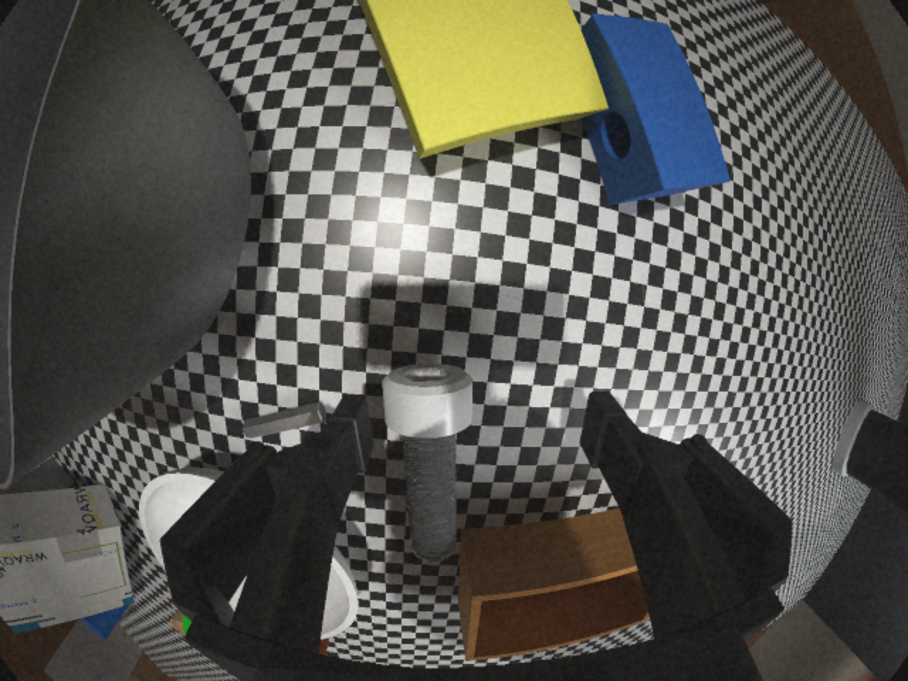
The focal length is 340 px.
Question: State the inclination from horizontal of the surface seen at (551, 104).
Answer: approximately 13 degrees

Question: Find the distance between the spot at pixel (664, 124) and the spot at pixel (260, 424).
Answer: approximately 189 millimeters

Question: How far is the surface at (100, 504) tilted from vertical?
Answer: approximately 0 degrees

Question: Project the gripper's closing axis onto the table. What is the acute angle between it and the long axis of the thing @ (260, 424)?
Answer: approximately 14 degrees

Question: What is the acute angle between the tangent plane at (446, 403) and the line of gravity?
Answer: approximately 69 degrees

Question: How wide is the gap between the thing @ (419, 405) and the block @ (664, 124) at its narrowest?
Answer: approximately 89 millimeters

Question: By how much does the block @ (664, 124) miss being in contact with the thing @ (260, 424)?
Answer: approximately 143 millimeters

